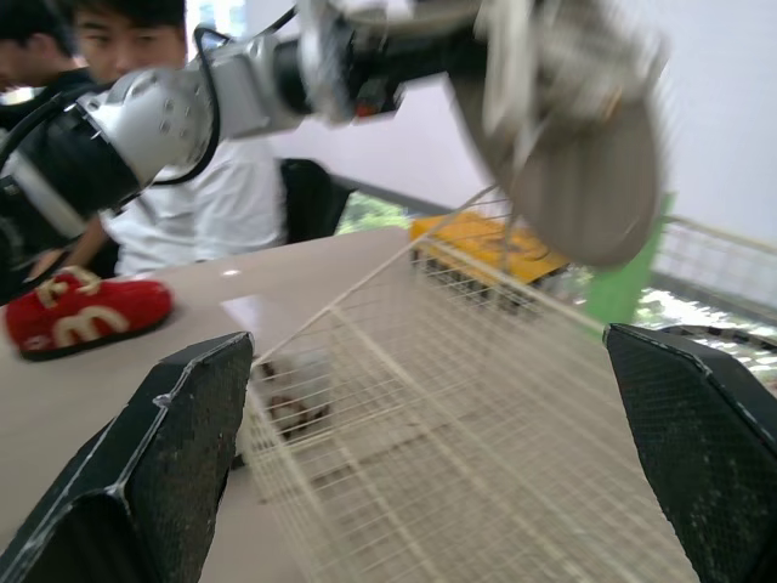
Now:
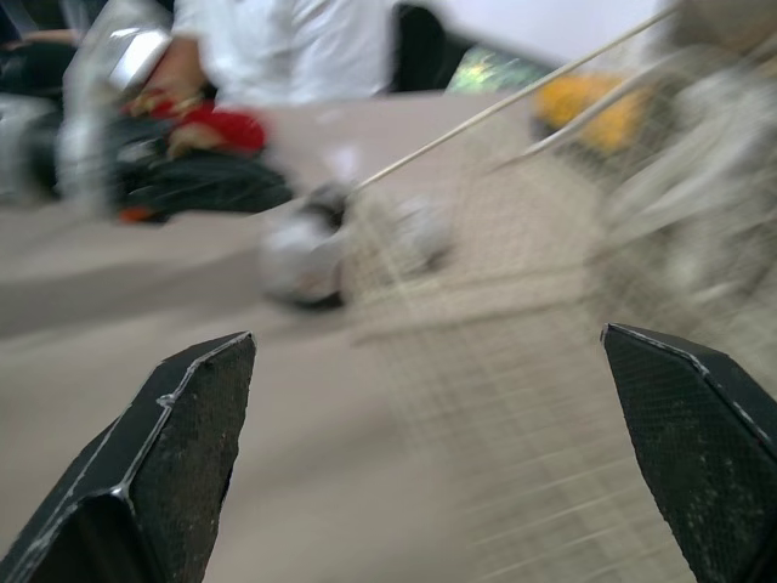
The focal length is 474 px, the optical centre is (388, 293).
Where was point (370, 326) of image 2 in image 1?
[278, 480]
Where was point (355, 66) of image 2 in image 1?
[252, 218]
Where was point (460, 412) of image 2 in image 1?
[365, 550]
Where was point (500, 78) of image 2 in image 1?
[383, 216]
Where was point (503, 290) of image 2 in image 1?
[395, 423]
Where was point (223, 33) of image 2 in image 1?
hidden
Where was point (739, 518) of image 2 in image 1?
on the gripper
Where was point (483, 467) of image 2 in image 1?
out of view
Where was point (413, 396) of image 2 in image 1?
[321, 543]
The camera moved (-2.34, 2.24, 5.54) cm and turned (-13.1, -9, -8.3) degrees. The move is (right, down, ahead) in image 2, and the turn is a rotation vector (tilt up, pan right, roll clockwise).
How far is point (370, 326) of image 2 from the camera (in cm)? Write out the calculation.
In image 1: (278, 480)
Lens distortion: small
Without the rotation = (278, 480) rotated by (13.1, 9, 8.3) degrees = (342, 349)
Shift in x = 342 − 370 = -28 px
Pixels from centre = 342 − 388 = -46 px
Depth = (focal length × move right − pixels from centre × move ahead) ÷ shift = (474 × (-2.34) − (-46) × 5.54) ÷ (-28) = (-1109.16 − (-254.84)) ÷ (-28) = -854.32 ÷ (-28) = 30.5 cm
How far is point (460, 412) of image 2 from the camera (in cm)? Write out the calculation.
In image 1: (365, 550)
Lens distortion: small
Without the rotation = (365, 550) rotated by (13.1, 9, 8.3) degrees = (412, 423)
Shift in x = 412 − 460 = -48 px
Pixels from centre = 412 − 388 = 24 px
Depth = (focal length × move right − pixels from centre × move ahead) ÷ shift = (474 × (-2.34) − 24 × 5.54) ÷ (-48) = (-1109.16 − 132.96) ÷ (-48) = -1242.12 ÷ (-48) = 25.9 cm
